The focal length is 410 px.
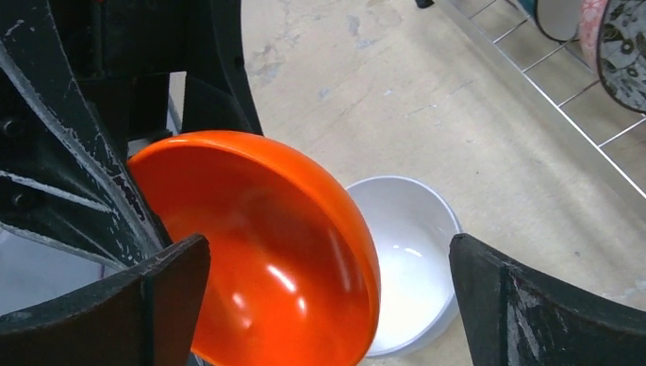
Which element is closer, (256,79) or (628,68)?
(628,68)

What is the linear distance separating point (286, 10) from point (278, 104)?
6.74 inches

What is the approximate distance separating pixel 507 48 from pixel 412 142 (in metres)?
0.113

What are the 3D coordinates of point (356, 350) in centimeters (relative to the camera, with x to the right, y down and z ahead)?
(1.3, 6.1, 14.8)

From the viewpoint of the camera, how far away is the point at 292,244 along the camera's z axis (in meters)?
0.176

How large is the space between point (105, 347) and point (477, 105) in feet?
1.067

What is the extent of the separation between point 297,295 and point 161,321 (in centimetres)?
8.0

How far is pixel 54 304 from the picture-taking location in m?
0.084

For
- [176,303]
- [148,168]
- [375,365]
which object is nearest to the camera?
[176,303]

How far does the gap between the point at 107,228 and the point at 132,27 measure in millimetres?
86

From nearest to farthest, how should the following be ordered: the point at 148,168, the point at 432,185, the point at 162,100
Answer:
the point at 148,168 → the point at 162,100 → the point at 432,185

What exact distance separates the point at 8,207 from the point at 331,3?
1.508 feet

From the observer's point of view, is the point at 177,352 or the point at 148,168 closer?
the point at 177,352

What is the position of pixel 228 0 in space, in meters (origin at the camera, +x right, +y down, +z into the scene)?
(-0.044, -0.084, 0.193)

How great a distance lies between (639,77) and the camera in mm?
228

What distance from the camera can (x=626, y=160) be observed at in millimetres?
256

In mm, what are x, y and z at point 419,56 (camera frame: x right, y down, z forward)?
(94, -123, 400)

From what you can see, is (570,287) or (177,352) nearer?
(570,287)

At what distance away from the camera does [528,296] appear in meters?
0.089

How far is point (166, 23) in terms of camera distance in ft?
0.617

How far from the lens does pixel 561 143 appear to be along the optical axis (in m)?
0.286

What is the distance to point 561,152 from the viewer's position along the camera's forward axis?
283mm

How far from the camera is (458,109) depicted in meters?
0.347
